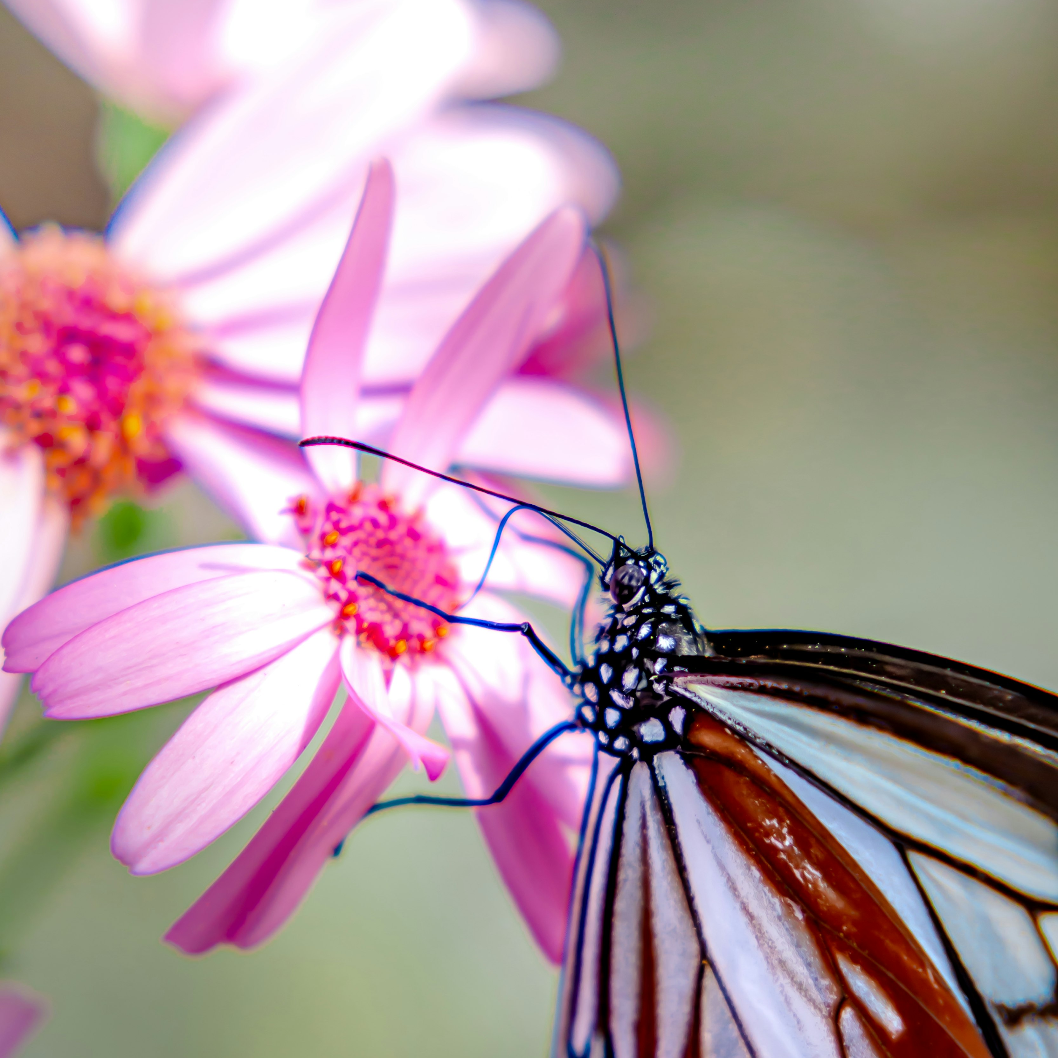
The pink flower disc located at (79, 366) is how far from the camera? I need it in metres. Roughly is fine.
0.07
